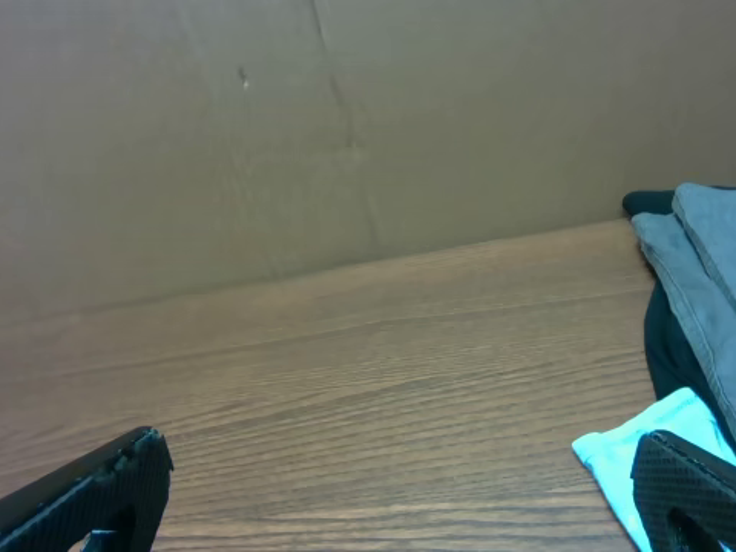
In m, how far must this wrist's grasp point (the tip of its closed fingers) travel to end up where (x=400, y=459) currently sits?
0.258

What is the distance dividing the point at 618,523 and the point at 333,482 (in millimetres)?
175

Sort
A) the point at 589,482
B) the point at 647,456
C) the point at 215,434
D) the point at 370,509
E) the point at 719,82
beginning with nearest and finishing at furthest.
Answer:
the point at 647,456 → the point at 589,482 → the point at 370,509 → the point at 215,434 → the point at 719,82

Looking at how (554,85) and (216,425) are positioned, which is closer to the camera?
(216,425)

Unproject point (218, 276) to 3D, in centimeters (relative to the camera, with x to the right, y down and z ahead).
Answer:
(-20.4, 0.1, 69.7)

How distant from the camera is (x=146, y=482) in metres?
0.091

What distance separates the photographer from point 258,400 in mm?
439

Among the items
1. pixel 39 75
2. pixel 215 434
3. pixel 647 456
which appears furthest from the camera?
pixel 39 75

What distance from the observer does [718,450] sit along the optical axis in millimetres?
263

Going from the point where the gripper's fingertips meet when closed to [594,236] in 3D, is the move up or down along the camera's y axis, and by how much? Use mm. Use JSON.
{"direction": "up", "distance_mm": 79}

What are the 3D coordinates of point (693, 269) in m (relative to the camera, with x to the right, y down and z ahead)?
(0.262, -0.006, 0.381)

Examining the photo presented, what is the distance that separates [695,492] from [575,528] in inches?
8.69

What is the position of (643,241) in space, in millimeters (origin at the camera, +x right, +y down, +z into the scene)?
(264, -33, 459)

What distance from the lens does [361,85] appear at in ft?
1.850

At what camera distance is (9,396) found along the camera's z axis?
1.851ft

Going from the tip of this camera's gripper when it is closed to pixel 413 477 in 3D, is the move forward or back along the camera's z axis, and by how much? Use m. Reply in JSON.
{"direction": "forward", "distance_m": 0.226}

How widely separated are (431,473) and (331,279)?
344mm

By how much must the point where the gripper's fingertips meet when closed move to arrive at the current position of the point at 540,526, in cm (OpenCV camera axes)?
(8.8, 10.3, 17.1)

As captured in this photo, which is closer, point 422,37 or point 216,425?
point 216,425

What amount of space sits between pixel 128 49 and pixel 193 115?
0.095 metres

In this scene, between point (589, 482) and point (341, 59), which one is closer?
point (589, 482)

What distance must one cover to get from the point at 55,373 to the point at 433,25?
0.573 metres

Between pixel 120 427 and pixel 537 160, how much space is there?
1.701 feet

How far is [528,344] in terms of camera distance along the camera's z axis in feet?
1.352

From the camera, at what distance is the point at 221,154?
0.617 meters

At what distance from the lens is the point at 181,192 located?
0.646 m

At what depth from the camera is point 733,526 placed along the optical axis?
0.065m
